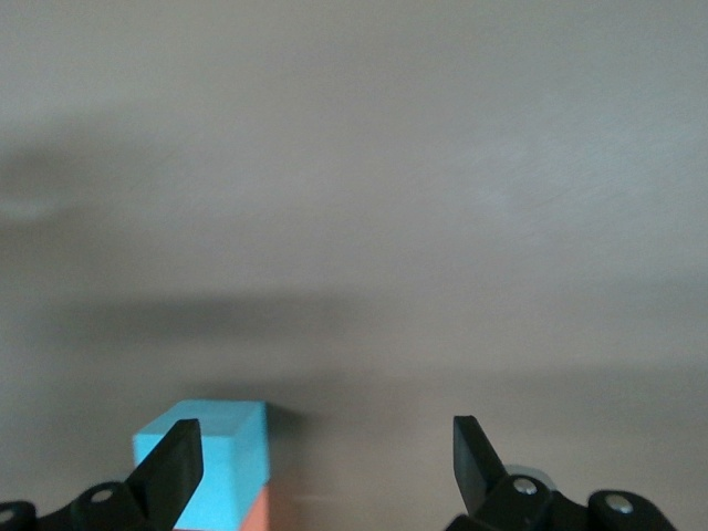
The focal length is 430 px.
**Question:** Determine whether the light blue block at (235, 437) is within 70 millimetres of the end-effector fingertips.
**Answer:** No.

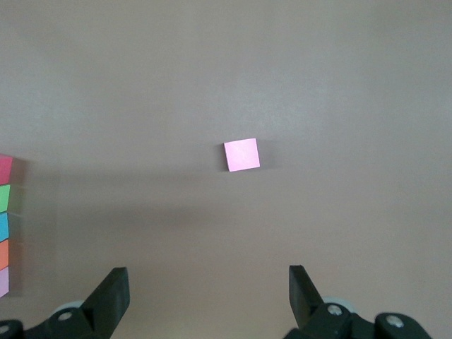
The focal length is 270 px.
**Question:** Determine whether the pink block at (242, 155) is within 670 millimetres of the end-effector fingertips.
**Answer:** Yes.

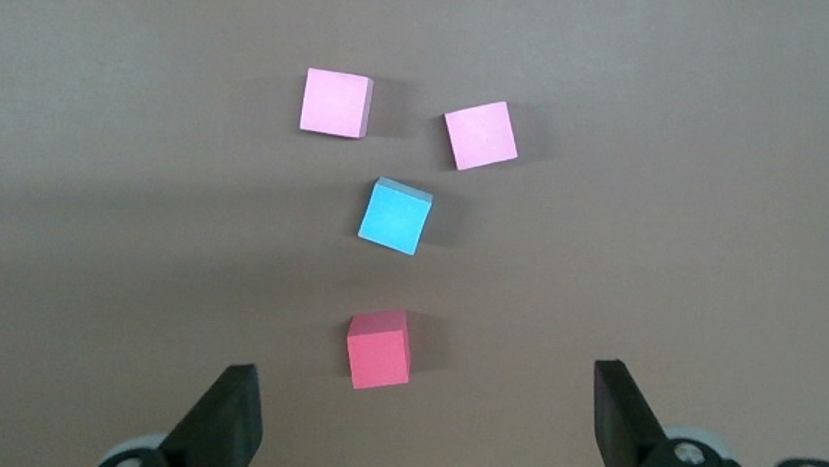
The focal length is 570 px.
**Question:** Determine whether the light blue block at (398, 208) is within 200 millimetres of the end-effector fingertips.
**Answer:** No.

